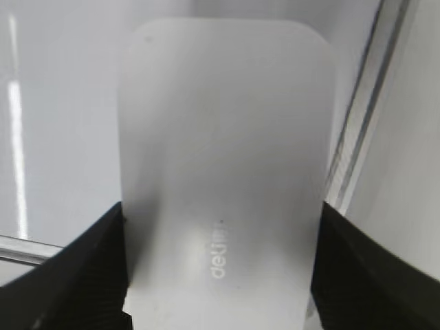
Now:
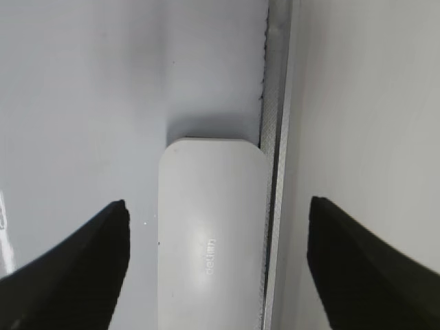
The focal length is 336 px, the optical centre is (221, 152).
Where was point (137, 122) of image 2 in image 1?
out of view
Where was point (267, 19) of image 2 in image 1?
out of view
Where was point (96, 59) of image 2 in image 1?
out of view
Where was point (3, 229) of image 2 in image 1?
out of view
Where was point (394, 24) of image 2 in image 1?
out of view
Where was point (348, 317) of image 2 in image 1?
on the gripper
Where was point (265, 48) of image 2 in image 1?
out of view
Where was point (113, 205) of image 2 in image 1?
on the gripper
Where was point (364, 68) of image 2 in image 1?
out of view
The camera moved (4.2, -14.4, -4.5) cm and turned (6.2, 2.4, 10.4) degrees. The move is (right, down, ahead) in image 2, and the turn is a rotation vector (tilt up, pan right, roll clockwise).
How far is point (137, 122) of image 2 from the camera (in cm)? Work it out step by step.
Same point in image 1: out of view, so can't triangulate
Depth: about 20.7 cm
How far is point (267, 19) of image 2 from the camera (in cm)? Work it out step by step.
Same point in image 1: out of view, so can't triangulate
Depth: about 19.5 cm
